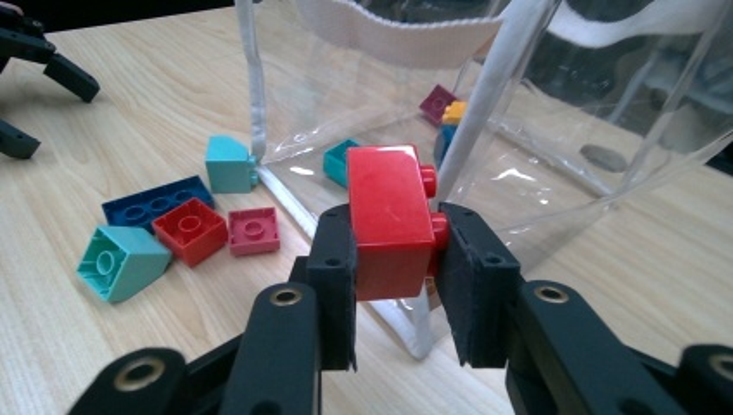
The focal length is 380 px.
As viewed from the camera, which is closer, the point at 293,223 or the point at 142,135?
the point at 293,223

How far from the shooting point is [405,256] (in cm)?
9.3

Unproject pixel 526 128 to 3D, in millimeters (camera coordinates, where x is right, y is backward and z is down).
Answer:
(170, -398, -84)

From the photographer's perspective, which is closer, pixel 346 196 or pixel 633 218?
pixel 346 196

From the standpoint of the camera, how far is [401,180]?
103 mm

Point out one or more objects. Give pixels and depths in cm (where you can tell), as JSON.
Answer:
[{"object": "red brick", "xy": [388, 215], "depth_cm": 9.5}, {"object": "clear plastic bag", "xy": [535, 137]}]

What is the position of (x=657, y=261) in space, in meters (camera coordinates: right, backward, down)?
(0.225, -0.287, 0.042)

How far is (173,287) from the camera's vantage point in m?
0.22

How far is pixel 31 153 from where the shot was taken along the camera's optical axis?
284mm

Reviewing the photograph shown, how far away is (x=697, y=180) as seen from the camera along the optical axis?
37.6 centimetres

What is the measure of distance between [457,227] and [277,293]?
4.6 cm

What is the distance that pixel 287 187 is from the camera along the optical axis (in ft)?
0.97

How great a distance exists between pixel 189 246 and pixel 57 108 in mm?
240

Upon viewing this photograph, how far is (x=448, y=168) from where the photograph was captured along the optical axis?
0.15 m

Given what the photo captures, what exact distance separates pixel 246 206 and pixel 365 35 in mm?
167

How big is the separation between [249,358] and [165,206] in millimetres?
241

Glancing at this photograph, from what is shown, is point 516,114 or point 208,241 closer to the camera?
point 208,241

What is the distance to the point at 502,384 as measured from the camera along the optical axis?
20.5cm
